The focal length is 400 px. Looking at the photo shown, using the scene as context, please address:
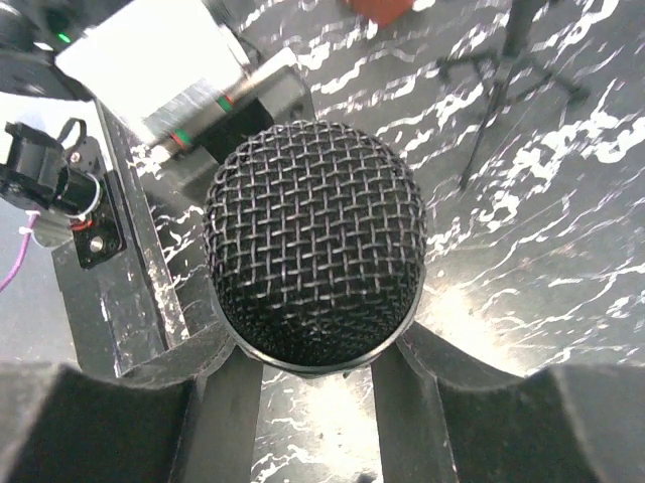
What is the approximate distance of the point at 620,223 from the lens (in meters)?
0.378

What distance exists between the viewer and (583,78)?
42.1cm

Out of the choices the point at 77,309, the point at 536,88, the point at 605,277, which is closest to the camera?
the point at 605,277

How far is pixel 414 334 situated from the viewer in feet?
0.322

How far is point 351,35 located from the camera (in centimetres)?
51.2

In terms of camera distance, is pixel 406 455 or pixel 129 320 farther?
pixel 129 320

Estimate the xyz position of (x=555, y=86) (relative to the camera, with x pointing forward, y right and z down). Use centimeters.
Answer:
(42.7, 25.4, -17.4)

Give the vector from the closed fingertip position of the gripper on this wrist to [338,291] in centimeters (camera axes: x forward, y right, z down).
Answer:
(-6.6, 0.5, -1.0)

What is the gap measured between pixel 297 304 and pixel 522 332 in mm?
359

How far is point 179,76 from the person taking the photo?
11.9cm

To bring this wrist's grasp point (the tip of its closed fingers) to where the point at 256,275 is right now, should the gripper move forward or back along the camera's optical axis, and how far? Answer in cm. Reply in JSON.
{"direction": "back", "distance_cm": 6.4}

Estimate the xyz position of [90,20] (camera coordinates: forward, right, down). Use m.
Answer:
(0.194, -0.115, -0.112)

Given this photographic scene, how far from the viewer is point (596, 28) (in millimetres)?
431

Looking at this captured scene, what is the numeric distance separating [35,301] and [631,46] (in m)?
0.790

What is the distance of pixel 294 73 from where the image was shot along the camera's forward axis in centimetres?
17.4

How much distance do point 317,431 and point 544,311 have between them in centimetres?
25.3

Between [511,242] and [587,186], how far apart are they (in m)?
0.093

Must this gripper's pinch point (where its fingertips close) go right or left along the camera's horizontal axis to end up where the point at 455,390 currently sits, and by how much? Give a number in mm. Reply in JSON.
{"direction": "right", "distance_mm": 18}

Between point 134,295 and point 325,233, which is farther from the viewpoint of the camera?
point 134,295

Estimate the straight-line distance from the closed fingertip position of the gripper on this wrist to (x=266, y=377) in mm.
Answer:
313

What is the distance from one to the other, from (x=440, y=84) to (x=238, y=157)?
0.438 meters

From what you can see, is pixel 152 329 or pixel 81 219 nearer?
pixel 152 329

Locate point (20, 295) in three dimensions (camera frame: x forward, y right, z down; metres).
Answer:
(0.549, -0.425, 0.070)

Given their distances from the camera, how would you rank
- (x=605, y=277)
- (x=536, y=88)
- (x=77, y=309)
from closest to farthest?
(x=605, y=277) < (x=536, y=88) < (x=77, y=309)

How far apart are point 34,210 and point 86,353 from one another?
0.188 metres

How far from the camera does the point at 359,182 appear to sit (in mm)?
86

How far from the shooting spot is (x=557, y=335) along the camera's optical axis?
0.368 meters
